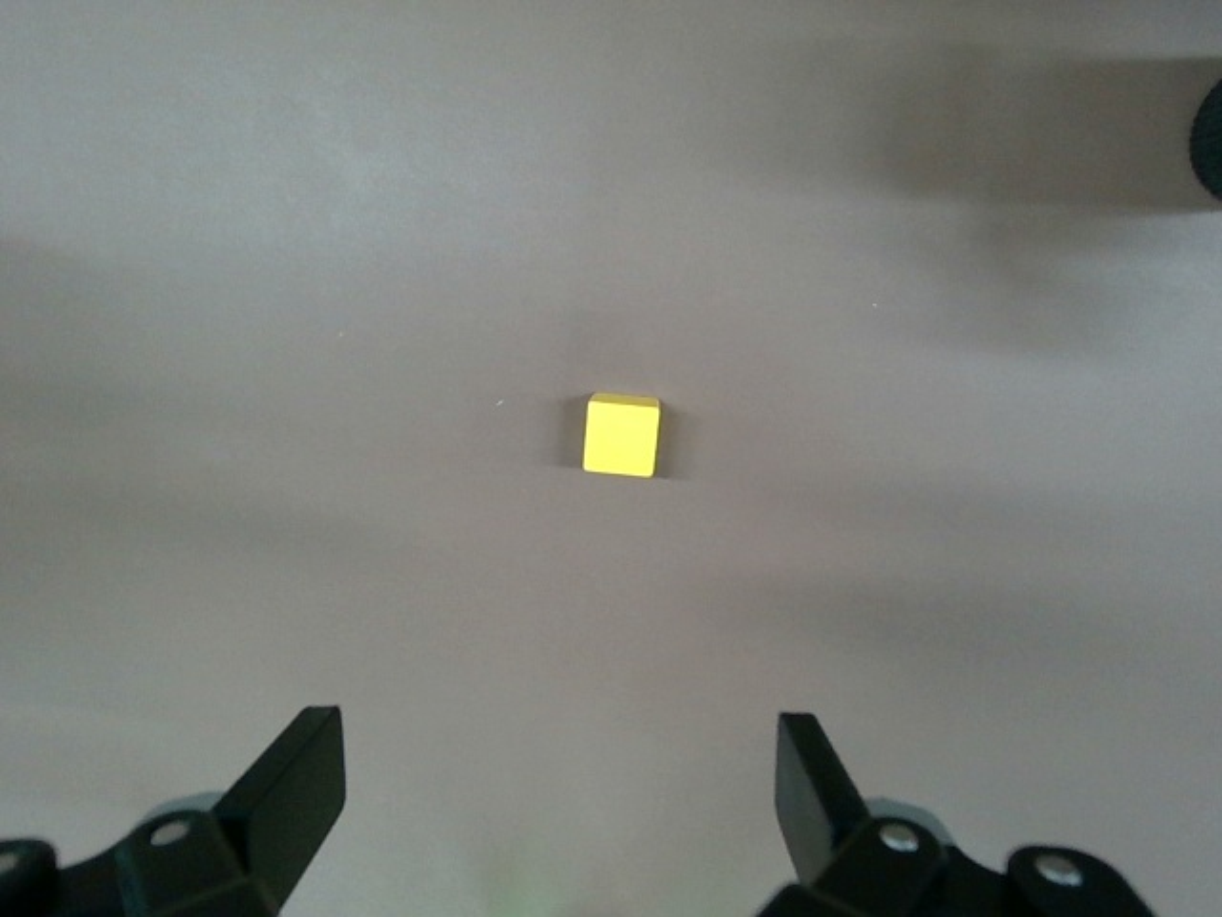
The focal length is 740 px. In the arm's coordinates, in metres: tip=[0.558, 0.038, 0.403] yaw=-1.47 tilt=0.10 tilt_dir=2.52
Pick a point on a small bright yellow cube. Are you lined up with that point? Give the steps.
Small bright yellow cube: pixel (621, 421)
Going straight down, the gripper lands at: (630, 447)
Gap right in the picture ~ -0.006 m
Gap up in the picture ~ 0.018 m
Picture right, in the arm's axes = (cos(yaw), sin(yaw)) = (cos(-1.47), sin(-1.47)) = (0.101, -0.995)
Picture up, in the arm's axes = (-sin(yaw), cos(yaw)) = (0.995, 0.101)
Move = gap right * picture right + gap up * picture up = -0.006 * (0.101, -0.995) + 0.018 * (0.995, 0.101) = (0.017, 0.008) m
Goal = tip + move = (0.558, 0.038) + (0.017, 0.008) = (0.575, 0.046) m
Distance to move = sqrt(0.017**2 + 0.008**2) = 0.019 m
Lined up (within 0.02 m)? 0.019 < 0.02, so yes
